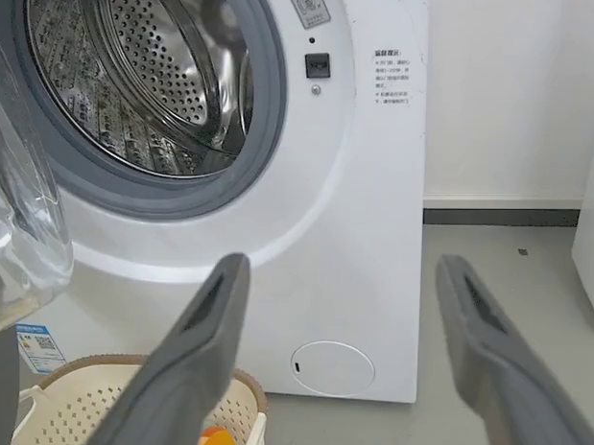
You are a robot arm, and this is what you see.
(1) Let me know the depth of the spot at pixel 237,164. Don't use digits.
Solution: five hundred three millimetres
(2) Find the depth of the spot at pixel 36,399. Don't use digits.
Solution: five hundred seventy-two millimetres
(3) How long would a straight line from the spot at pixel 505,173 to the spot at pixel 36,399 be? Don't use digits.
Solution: eight hundred seventy-nine millimetres
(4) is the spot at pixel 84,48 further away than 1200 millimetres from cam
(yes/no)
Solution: no
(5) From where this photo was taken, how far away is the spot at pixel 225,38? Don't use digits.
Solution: eight hundred eight millimetres
